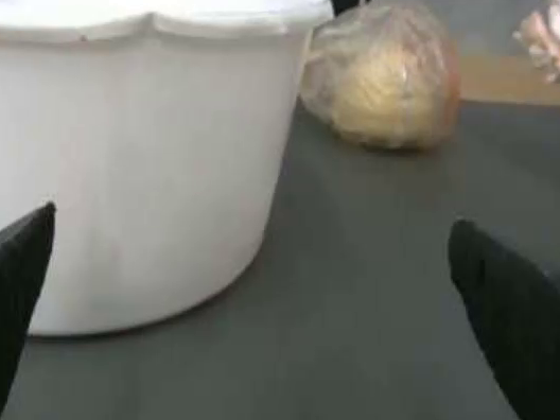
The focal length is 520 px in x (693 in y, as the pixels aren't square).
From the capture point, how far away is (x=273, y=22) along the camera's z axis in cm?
16.9

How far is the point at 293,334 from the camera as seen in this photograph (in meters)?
0.212

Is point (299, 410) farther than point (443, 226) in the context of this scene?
No

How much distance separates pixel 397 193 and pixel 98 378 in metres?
0.221

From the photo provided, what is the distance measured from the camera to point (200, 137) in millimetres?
176

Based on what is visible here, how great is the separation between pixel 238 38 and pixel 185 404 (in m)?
0.093

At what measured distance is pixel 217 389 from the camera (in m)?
0.181

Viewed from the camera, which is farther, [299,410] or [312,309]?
[312,309]

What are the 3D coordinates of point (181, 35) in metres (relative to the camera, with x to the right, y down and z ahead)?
(-0.030, -0.039, 0.153)

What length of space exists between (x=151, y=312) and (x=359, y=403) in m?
0.082

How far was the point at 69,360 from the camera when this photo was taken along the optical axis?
0.588 ft

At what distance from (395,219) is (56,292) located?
20.0 centimetres

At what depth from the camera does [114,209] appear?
16.9 cm

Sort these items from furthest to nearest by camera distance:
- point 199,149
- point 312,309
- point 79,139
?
point 312,309 > point 199,149 > point 79,139

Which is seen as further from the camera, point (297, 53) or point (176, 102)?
point (297, 53)

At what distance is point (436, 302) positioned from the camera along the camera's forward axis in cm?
24.4

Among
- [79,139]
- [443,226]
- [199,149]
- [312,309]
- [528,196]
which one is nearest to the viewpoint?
[79,139]

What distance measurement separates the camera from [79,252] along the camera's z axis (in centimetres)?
17.2

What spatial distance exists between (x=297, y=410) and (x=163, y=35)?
0.104 m

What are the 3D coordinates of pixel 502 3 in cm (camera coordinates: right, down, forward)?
(124.5, -87.7, 314.0)

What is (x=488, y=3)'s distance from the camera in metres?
3.126

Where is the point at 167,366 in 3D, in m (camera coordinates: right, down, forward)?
(-0.042, 0.044, 0.186)

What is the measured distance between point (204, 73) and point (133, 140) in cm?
2.8
